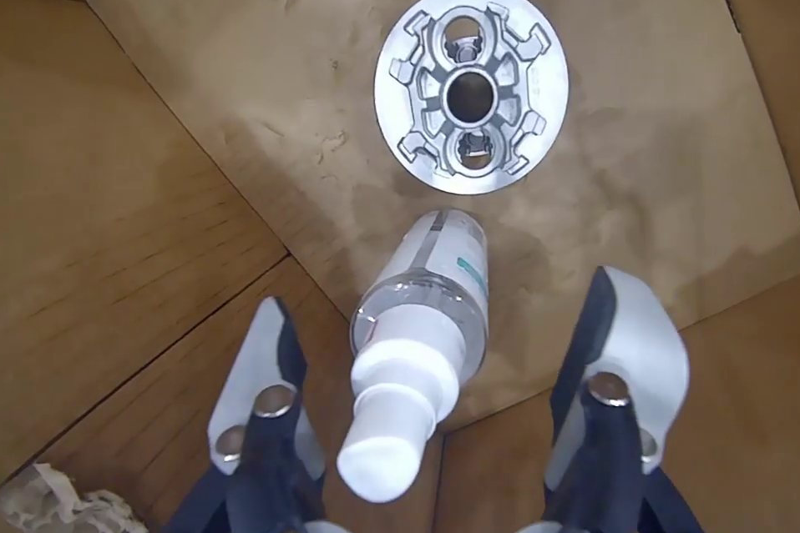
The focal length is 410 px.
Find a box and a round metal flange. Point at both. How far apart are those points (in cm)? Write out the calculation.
Box: pixel (54, 164), depth ~ 12.6 cm
Round metal flange: pixel (469, 85), depth ~ 15.8 cm
Difference across the image ~ 14.3 cm
Depth difference = 15.8 - 12.6 = 3.2 cm
Distance = sqrt(difference across the image**2 + depth difference**2) = sqrt(14.3**2 + 3.2**2) = 14.7 cm
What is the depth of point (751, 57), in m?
0.149
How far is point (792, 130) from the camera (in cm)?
15.0
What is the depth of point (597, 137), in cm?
17.3
